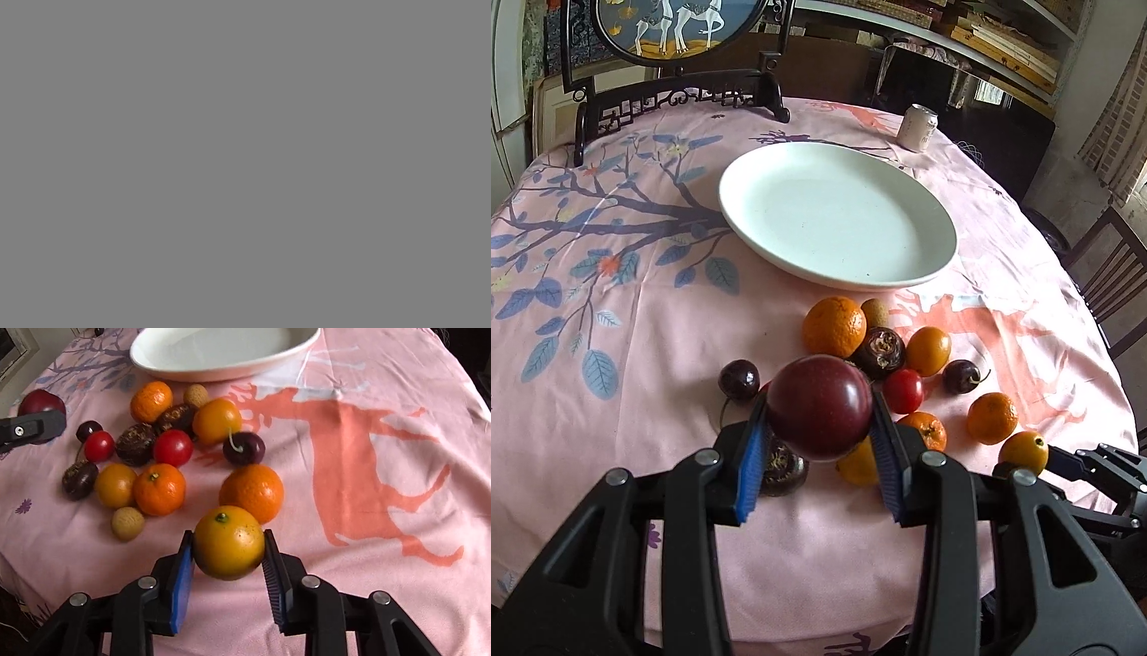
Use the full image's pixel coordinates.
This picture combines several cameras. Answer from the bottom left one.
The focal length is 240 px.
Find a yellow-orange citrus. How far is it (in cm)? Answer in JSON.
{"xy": [228, 547], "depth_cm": 9.6}
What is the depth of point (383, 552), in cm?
12.4
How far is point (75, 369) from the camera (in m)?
0.374
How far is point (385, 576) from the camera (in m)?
0.118
